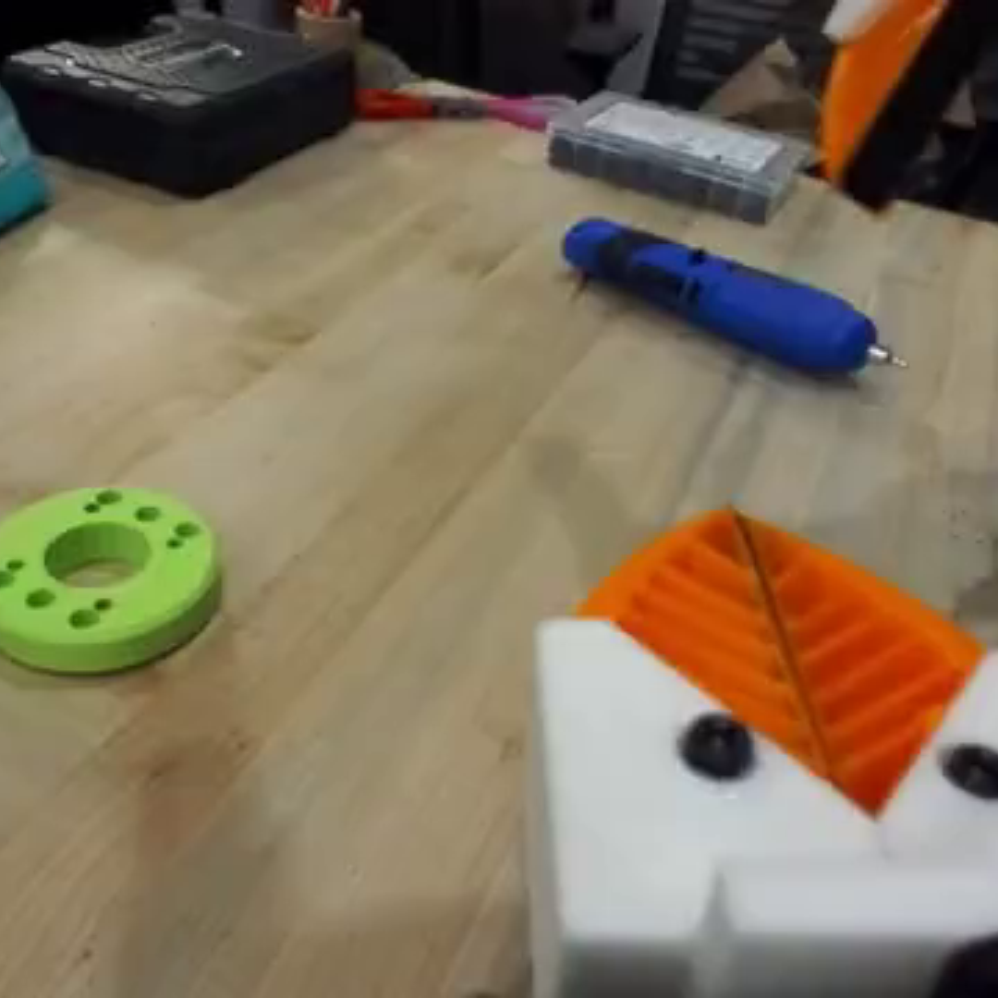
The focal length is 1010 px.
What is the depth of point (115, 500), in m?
0.408
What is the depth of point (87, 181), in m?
0.704
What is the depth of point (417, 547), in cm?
43.6
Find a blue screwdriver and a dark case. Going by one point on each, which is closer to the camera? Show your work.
Blue screwdriver: at (722, 292), depth ≈ 60.3 cm
Dark case: at (178, 103), depth ≈ 67.1 cm
Compare the depths: 60.3 < 67.1
Answer: blue screwdriver
